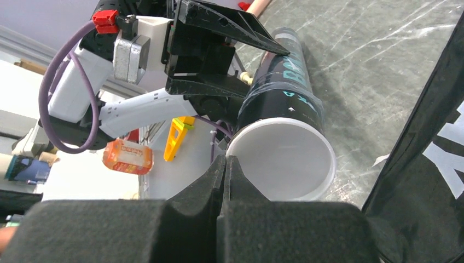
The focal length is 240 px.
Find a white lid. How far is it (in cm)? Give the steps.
Location: (282, 150)
Opposite edges: (252, 123), (322, 193)
Size in the image = √((322 − 252)² + (193 − 123)²) = 99 px
Physical size ≈ 6.2 cm
Distance from the camera = focal length × physical size / size in the image = 240 × 6.2 / 99 = 15.0 cm
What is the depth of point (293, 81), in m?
0.197
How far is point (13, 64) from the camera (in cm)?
272.8
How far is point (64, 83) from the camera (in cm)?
37.4
